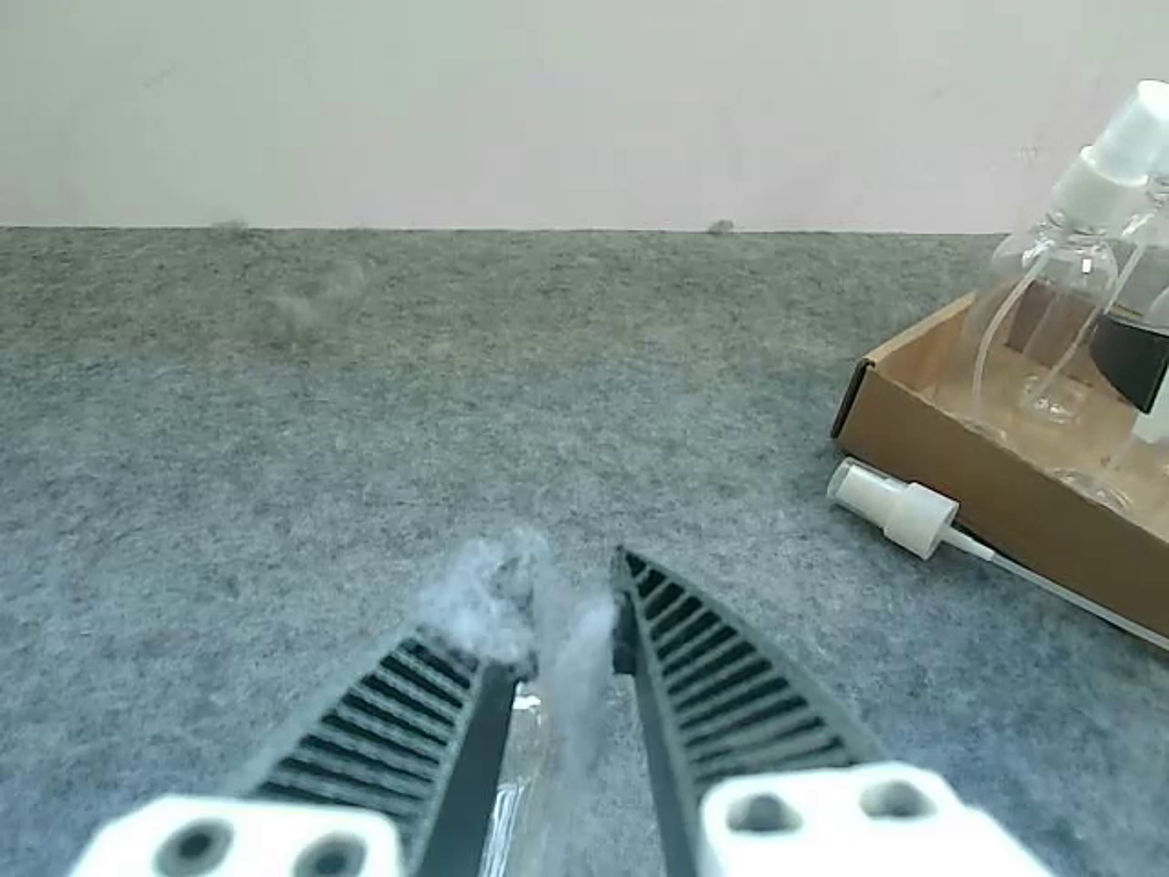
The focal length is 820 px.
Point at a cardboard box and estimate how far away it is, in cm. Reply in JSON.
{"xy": [1020, 510], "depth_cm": 28.2}
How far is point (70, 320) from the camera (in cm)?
33.7
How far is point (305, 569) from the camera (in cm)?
25.4
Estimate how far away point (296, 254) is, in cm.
39.8
